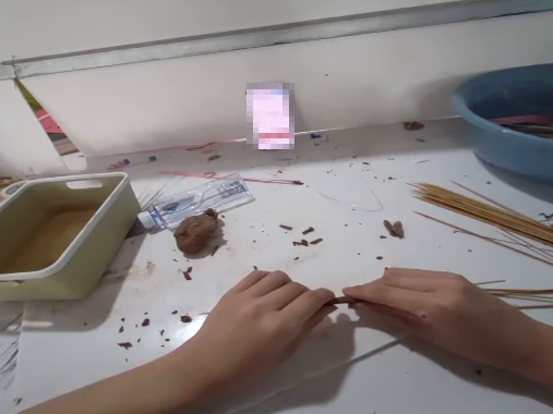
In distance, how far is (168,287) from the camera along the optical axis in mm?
429

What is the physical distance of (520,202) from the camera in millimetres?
523

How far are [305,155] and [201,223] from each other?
32.4 cm

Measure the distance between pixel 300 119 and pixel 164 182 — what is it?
1.142ft

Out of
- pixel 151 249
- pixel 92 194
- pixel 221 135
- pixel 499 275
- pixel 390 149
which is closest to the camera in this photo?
pixel 499 275

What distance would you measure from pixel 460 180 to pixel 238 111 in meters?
0.446

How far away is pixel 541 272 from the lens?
1.379ft

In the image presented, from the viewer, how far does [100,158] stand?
31.55 inches

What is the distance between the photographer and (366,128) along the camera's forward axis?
756 mm

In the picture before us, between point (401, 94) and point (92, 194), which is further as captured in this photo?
point (401, 94)

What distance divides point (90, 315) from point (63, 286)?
5.7cm

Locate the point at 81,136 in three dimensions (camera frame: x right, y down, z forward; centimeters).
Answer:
(-44.9, -21.5, 72.4)

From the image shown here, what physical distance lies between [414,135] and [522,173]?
0.216m

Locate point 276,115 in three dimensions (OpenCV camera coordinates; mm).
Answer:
(-3, -239, 647)

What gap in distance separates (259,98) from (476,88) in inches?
14.64

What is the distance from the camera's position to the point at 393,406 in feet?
1.030

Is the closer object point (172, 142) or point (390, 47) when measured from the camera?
point (390, 47)

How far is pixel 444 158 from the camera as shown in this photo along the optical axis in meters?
0.636

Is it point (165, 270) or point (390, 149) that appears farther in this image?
point (390, 149)

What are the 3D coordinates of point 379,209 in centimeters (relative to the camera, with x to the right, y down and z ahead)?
(15.3, 0.4, 52.8)

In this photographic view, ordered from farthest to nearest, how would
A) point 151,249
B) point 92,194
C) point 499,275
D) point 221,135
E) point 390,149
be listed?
point 221,135, point 390,149, point 92,194, point 151,249, point 499,275

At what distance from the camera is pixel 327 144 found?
0.713 meters

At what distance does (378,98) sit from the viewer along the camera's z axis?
0.698m
